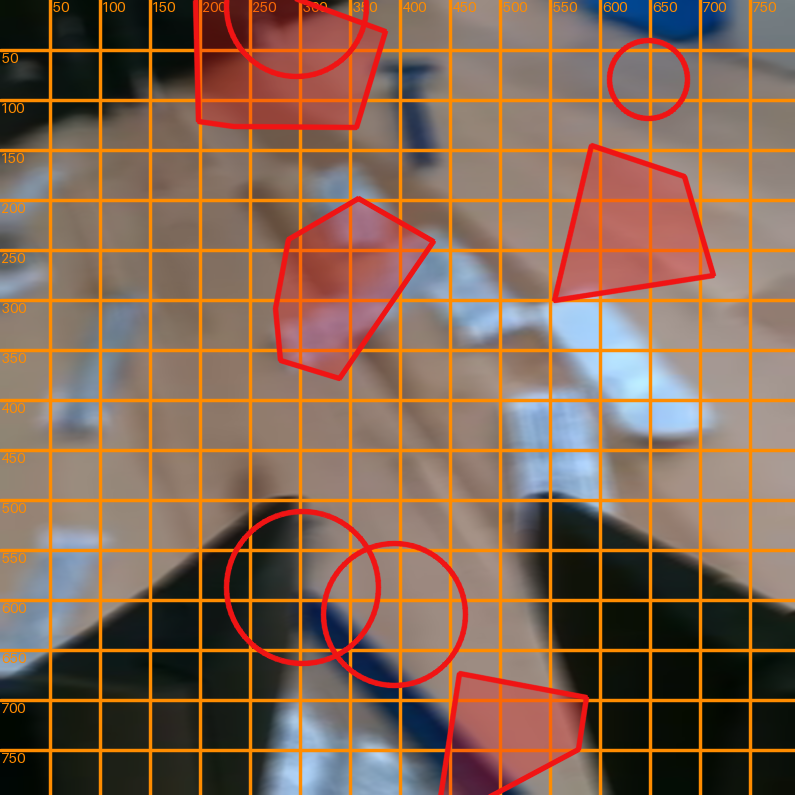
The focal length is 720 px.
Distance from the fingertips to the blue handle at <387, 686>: 4.6 inches.
